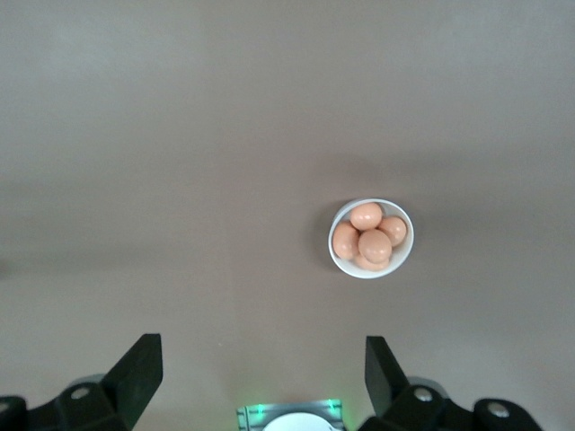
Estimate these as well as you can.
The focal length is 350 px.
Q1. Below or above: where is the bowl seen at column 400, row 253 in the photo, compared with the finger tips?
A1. In the photo, the bowl seen at column 400, row 253 is above the finger tips.

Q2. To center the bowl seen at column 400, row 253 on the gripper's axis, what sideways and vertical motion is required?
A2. Go 0.170 m right and 0.030 m down.

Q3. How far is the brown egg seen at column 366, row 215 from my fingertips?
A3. 0.321 m, roughly.

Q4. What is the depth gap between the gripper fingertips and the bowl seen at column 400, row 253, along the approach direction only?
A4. It's 0.323 m.

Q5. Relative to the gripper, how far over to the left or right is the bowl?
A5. 0.170 m right, approximately.

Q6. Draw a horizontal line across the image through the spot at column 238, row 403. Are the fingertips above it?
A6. Yes.

